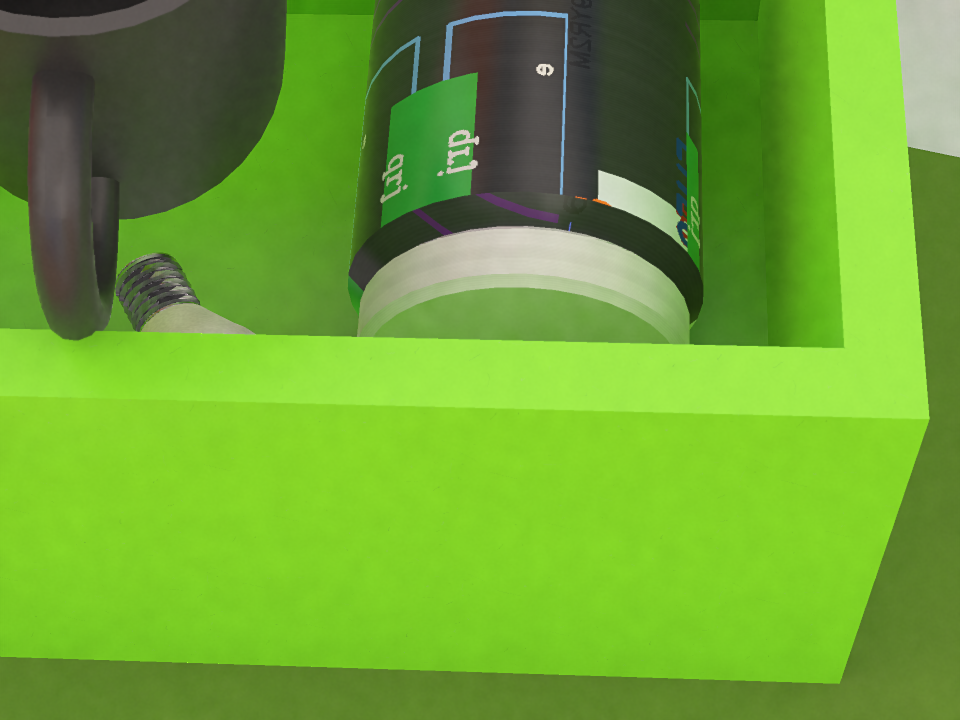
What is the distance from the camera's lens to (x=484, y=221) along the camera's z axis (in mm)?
403

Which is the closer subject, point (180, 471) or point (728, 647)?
point (180, 471)

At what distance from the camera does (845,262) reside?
0.343m

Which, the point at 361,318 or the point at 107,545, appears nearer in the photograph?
the point at 107,545

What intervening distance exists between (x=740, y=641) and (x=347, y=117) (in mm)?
181

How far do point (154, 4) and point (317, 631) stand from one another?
0.537 feet

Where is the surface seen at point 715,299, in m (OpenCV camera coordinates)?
(0.058, -0.015, 0.479)

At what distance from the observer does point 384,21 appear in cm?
45.1

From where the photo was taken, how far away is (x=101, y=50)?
0.306m

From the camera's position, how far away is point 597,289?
39.6cm

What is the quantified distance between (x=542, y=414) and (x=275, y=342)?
4.8cm

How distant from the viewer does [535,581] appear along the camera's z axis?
391mm

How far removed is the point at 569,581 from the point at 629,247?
0.071m

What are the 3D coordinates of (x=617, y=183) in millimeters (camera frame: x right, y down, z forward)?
(29, -37, 407)

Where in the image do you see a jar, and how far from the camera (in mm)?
[531, 172], 403 mm

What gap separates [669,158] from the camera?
1.383 ft

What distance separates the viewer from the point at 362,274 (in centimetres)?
42.5

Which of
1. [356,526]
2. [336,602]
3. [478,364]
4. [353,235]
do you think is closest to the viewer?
[478,364]
